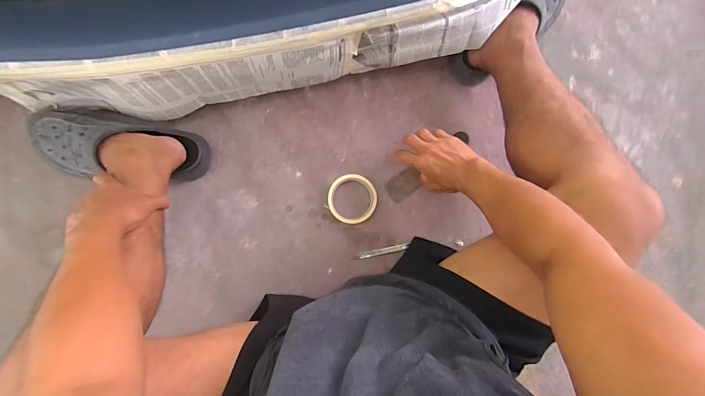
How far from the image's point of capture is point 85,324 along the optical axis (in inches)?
11.92

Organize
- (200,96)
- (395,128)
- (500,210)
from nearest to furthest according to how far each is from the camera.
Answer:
(500,210)
(200,96)
(395,128)

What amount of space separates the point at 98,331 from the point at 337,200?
41.1 centimetres

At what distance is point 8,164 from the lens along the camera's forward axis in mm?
603

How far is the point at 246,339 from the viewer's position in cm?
44.4

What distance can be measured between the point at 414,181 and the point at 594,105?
42.4cm

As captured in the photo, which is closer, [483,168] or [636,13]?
[483,168]

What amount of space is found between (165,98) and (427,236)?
0.529 m

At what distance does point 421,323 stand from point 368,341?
83 millimetres

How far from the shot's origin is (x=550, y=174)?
0.469 metres

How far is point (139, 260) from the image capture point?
0.433 metres

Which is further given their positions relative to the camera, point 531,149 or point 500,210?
point 531,149

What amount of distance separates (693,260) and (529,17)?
604 millimetres

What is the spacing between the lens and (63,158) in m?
0.553

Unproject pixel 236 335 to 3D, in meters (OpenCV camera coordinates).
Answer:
(-0.158, 0.188, 0.446)

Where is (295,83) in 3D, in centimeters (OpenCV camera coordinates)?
(-10.6, -21.2, 60.5)

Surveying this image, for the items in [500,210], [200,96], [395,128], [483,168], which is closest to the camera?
[500,210]

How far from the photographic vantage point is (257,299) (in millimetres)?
616

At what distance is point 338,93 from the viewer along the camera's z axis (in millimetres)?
668

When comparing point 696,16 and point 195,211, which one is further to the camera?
point 696,16

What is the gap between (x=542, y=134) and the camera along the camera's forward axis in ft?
1.634

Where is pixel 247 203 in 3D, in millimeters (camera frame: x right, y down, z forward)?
(-204, 10, 638)

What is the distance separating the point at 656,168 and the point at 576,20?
361mm
